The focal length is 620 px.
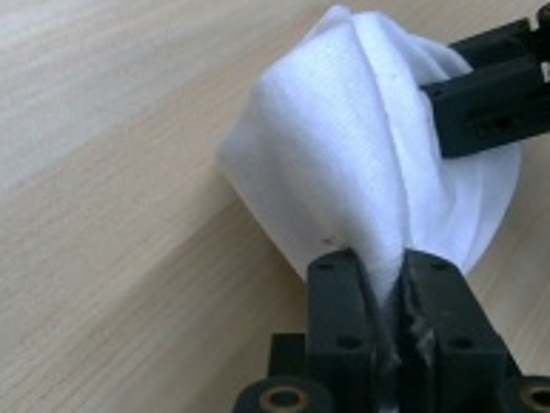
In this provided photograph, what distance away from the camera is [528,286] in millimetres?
237

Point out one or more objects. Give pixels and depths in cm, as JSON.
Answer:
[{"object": "sock", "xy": [351, 143], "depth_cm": 11.1}]

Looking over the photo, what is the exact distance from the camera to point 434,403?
75 mm

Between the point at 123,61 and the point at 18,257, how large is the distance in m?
0.058

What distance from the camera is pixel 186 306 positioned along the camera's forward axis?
158mm

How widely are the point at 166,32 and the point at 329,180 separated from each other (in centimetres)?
8.8

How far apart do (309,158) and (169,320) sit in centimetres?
6.7

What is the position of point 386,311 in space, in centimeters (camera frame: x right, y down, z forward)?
(1.9, 1.8, 10.6)

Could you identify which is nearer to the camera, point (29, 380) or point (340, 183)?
point (340, 183)

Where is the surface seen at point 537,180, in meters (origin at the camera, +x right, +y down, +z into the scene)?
(0.112, -0.011, 0.258)

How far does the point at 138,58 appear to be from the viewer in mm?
170

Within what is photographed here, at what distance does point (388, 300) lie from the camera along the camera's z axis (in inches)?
4.23

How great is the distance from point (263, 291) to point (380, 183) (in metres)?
0.069

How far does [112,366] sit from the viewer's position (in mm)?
145

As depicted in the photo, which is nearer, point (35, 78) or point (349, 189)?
point (349, 189)

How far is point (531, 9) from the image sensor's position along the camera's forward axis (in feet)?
0.945

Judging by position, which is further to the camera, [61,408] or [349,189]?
[61,408]

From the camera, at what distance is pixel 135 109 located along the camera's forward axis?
0.543 feet
